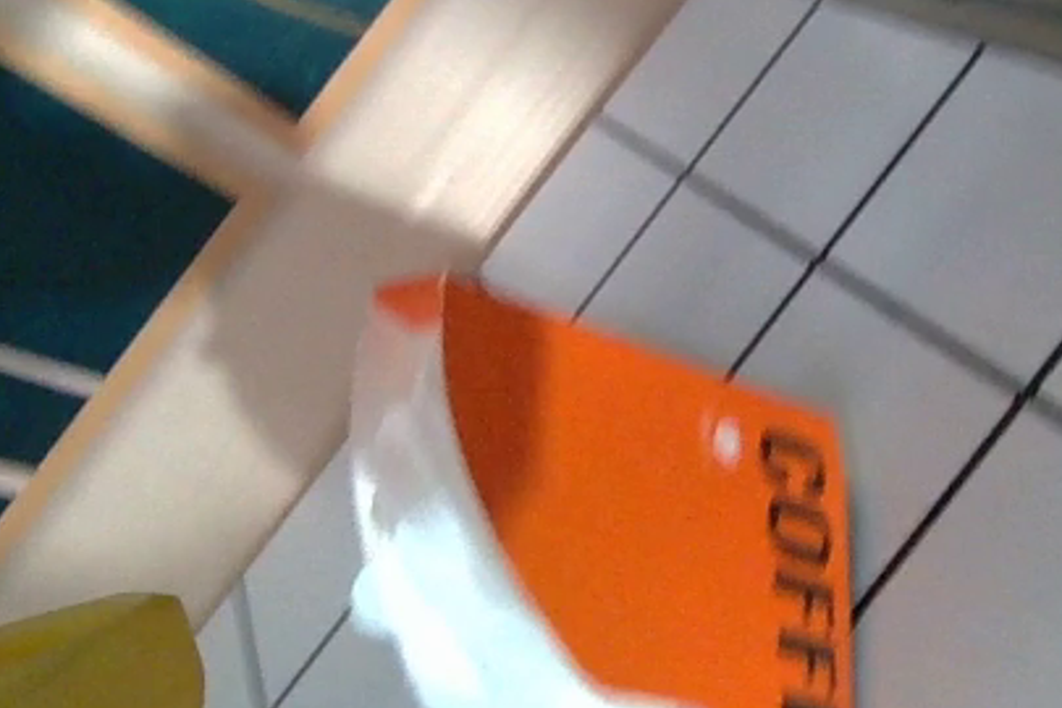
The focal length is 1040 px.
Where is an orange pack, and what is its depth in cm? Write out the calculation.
Pixel: (662, 499)
Edges: (427, 278), (852, 692)
Apparent size = √((852 - 427)² + (692 - 278)²) = 593 px
Physical size ≈ 15.0 cm
Distance from the camera = focal length · physical size / apparent size = 1040 · 15.0 / 593 = 26.3 cm
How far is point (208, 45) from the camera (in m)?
0.441
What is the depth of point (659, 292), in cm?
41.5
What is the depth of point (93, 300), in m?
0.456
